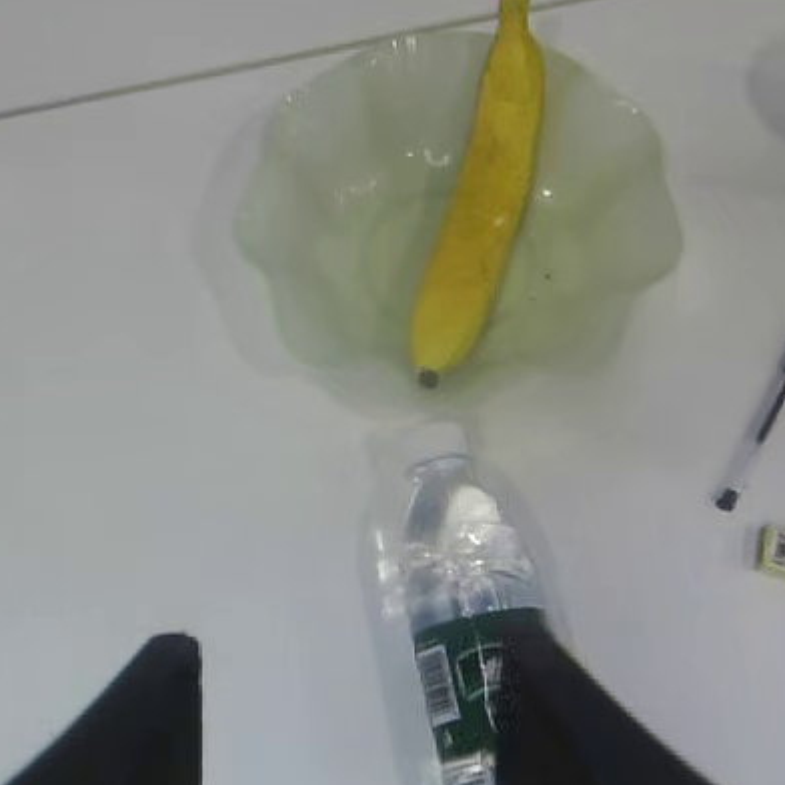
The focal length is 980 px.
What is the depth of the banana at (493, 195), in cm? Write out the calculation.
Real size: about 4.0 cm
Endpoints: (455, 185), (526, 205)
Size in pixels = sqrt((526 - 455)^2 + (205 - 185)^2) = 74 px
Distance from the camera = focal length * real size / size in pixels = 980 * 4.0 / 74 = 53.0 cm
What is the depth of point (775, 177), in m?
0.550
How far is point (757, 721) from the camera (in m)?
0.451
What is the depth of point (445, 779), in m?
0.414
